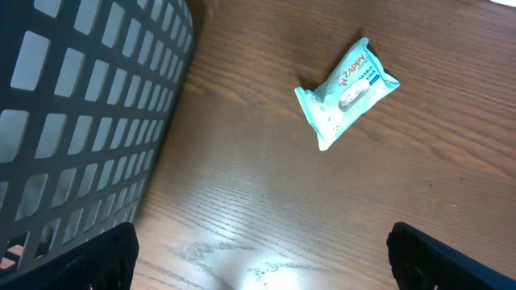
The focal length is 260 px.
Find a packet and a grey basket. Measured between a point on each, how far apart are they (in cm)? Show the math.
Packet: pixel (360, 83), depth ≈ 29.6 cm
Grey basket: pixel (95, 53), depth ≈ 15.7 cm
Gap across the image ≈ 21.4 cm
Depth gap = 29.6 - 15.7 = 13.9 cm
Distance = √(gap across the image² + depth gap²) = √(21.4² + 13.9²) = 25.5 cm
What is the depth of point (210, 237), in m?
0.356
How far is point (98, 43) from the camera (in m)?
0.156
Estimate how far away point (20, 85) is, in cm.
11.5
